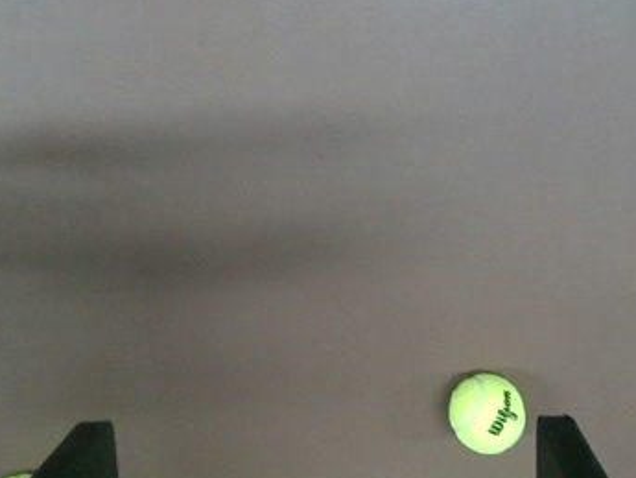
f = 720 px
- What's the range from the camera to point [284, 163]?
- 63.5 cm
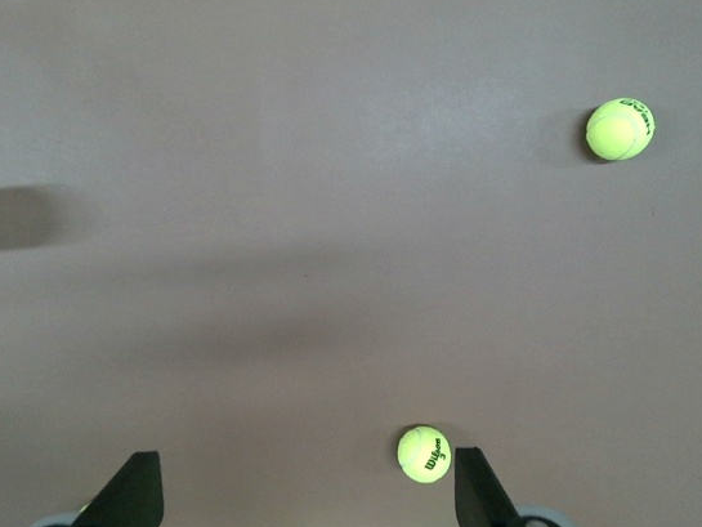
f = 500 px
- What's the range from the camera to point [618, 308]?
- 62.7 cm
